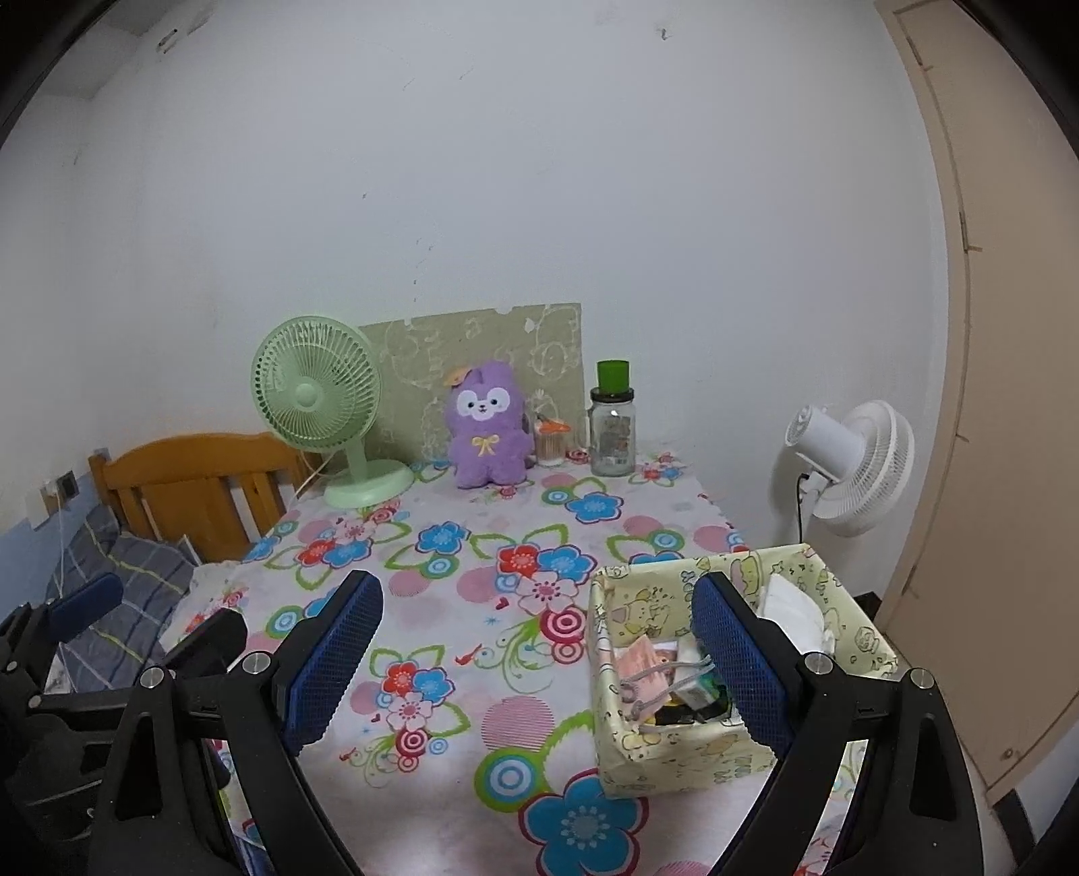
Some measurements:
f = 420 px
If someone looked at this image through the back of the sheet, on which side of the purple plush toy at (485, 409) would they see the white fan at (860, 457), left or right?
left

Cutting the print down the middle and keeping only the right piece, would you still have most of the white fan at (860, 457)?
yes

